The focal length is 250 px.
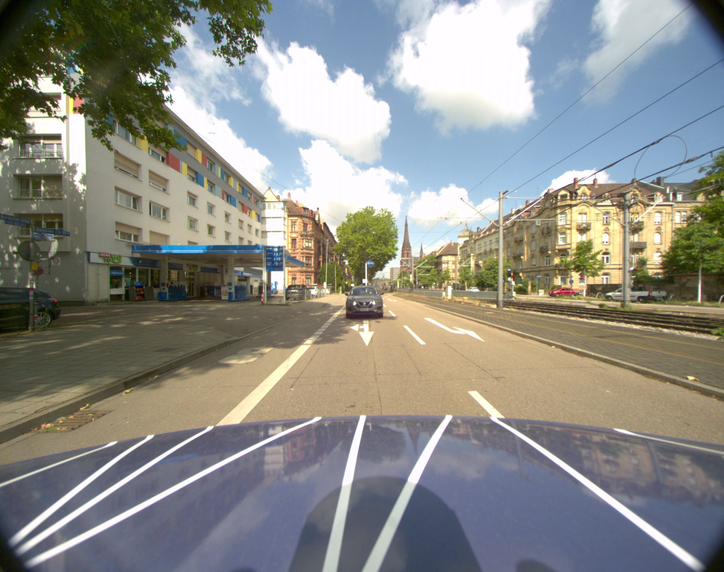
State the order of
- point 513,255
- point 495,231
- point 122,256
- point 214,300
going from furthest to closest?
point 495,231
point 513,255
point 214,300
point 122,256

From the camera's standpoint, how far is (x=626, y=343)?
6549 millimetres

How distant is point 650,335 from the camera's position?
7704mm

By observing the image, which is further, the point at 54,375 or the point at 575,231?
the point at 575,231

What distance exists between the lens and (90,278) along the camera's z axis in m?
18.4

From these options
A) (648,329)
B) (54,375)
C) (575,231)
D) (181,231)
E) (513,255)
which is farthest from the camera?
(513,255)

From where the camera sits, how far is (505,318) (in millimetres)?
11667

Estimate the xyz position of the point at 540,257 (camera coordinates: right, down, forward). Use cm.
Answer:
(3592, -625, 5144)

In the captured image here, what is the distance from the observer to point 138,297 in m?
21.4

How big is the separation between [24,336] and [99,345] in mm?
3397

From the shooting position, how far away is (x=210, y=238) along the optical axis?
3257cm

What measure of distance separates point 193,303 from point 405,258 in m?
33.8

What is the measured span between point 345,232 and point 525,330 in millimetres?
50331

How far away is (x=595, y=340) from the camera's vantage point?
6900 mm

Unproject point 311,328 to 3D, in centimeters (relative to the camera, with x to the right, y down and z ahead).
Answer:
(-216, 165, 1058)

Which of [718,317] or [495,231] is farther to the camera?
[495,231]

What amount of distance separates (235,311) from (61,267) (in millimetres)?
12923

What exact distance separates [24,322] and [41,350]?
9.64ft

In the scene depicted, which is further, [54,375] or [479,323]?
[479,323]

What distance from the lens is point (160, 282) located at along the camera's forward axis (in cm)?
2957

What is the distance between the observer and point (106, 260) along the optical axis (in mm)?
19254

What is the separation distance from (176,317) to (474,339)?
13741mm

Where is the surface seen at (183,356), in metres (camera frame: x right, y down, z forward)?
(-4.38, 1.64, 6.19)
